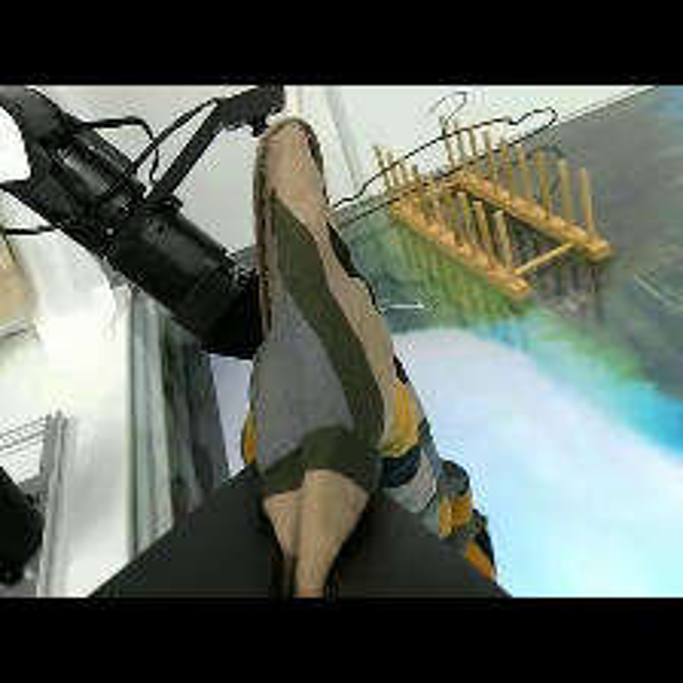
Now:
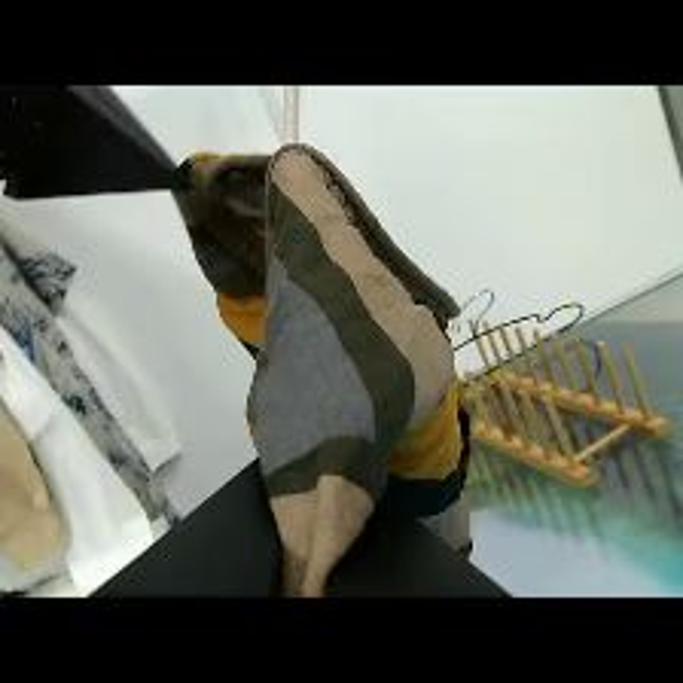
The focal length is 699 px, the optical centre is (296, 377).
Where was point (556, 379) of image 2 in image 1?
[513, 188]
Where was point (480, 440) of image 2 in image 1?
[433, 243]
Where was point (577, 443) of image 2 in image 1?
[523, 255]
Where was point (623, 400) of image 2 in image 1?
[571, 218]
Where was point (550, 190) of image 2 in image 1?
out of view
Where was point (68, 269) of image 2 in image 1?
out of view
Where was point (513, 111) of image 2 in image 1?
out of view
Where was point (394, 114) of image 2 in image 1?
out of view
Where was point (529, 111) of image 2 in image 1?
out of view
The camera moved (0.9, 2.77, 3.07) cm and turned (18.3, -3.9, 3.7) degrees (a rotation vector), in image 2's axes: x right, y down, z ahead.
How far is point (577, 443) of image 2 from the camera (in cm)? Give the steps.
Match in image 1: (523, 255)
Lens distortion: small
Without the rotation = (523, 255) rotated by (-18.3, 3.9, -3.7) degrees = (574, 464)
Disparity in y = 464 - 443 = 21 px
Pixels from centre = 464 - 377 = 87 px
Depth = (focal length × move down - pixels from centre × move ahead) / disparity = (699 × 2.77 - 87 × 3.07) / 21 = (1936.23 - 267.09) / 21 = 1669.14 / 21 = 79.5 cm
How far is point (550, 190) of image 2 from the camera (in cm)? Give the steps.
Match in image 1: out of view, so can't triangulate
Depth ≈ 118.1 cm
